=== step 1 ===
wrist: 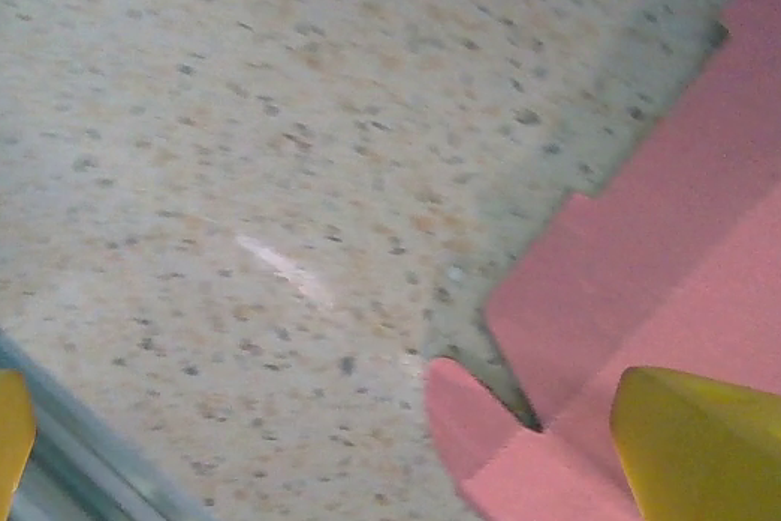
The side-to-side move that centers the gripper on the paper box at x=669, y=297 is 70 millimetres right.
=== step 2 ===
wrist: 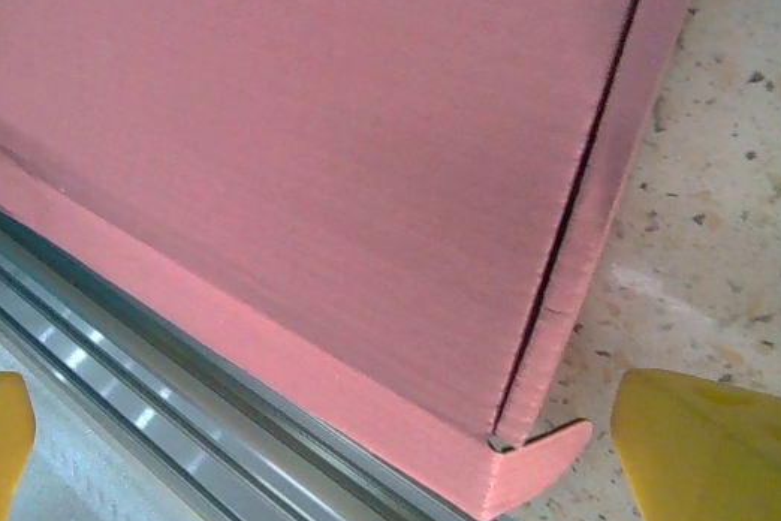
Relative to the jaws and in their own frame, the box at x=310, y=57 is 2 millimetres left, 44 millimetres up and 44 millimetres forward.
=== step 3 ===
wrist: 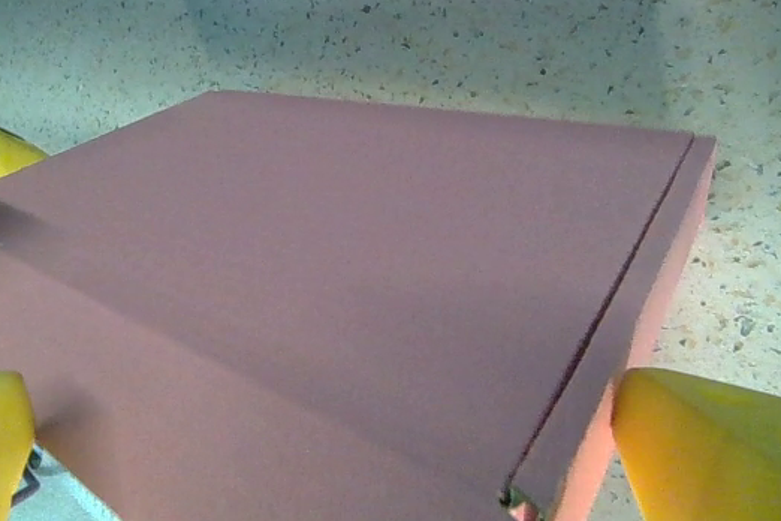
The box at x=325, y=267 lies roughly 48 millimetres from the fingertips.
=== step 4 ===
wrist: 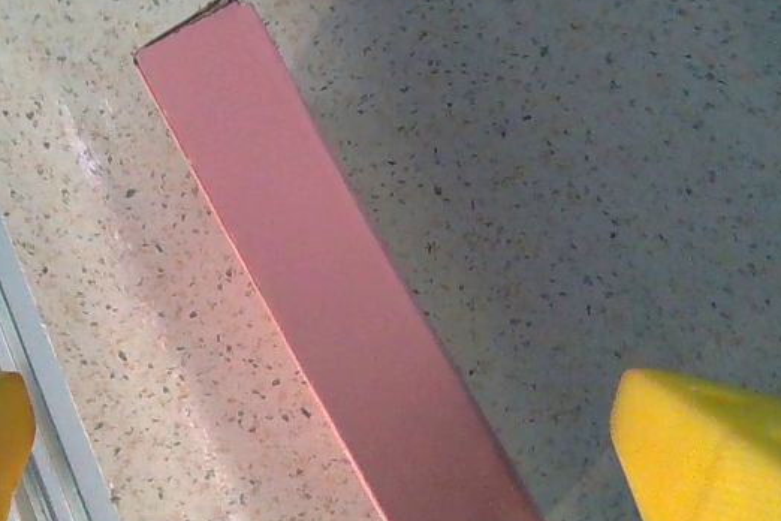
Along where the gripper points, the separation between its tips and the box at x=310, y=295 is 32 millimetres.
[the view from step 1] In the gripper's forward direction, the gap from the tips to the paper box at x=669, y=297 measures 26 millimetres.
